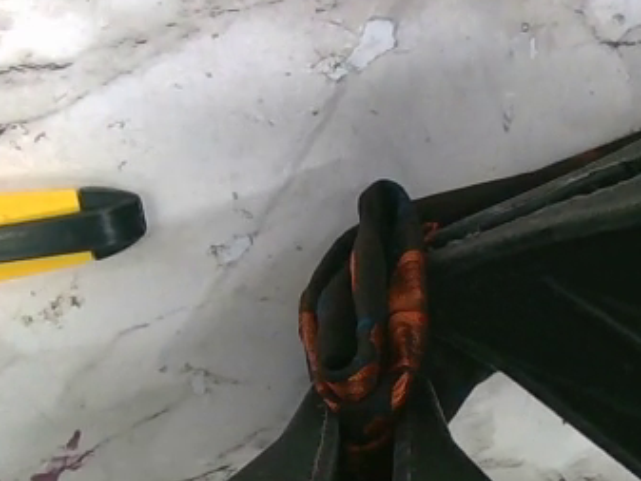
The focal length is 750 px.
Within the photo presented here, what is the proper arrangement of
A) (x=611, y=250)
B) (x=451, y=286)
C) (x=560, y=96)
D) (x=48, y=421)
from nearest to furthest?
(x=611, y=250) → (x=451, y=286) → (x=48, y=421) → (x=560, y=96)

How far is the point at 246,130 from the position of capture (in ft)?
0.528

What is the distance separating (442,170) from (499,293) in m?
0.049

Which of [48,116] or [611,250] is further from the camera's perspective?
[48,116]

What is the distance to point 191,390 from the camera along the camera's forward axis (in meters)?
0.167

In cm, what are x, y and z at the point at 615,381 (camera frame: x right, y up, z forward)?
(5.2, -2.5, 12.6)

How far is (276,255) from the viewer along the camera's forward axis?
16.7 cm

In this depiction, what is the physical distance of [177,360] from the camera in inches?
6.50

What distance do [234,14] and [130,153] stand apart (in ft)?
0.114

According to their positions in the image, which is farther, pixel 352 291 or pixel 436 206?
pixel 436 206

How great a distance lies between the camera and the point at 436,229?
15.9cm

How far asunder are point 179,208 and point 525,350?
0.076 metres

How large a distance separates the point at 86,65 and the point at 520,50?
0.095 m

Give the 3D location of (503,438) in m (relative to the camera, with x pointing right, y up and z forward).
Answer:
(0.049, -0.053, 0.193)

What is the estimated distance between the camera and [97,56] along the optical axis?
15.1cm

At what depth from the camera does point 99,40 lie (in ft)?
0.494

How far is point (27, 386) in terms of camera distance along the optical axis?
15.8 centimetres

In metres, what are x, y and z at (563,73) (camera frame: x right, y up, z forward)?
(0.059, 0.041, 0.179)

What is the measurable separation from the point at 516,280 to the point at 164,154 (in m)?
0.075

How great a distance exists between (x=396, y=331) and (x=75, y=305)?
0.071 meters

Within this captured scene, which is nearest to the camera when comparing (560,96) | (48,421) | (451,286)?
(451,286)

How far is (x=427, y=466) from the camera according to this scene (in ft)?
0.308

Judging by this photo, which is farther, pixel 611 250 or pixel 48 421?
pixel 48 421
